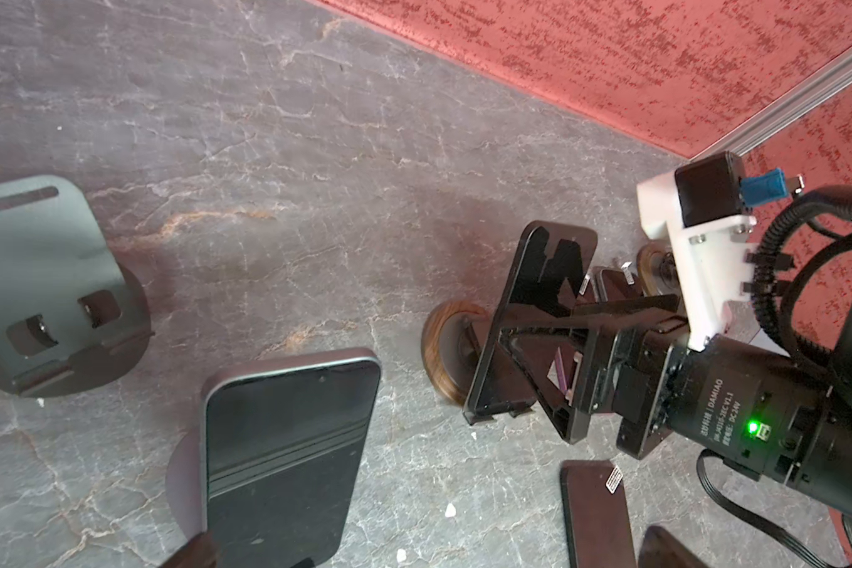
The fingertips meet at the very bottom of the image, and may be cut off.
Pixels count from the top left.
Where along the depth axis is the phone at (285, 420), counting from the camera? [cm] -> 17.2 cm.
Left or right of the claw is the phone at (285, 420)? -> Left.
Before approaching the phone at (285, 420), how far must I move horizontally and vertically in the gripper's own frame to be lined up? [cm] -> 5.7 cm to the left; 2.6 cm down.
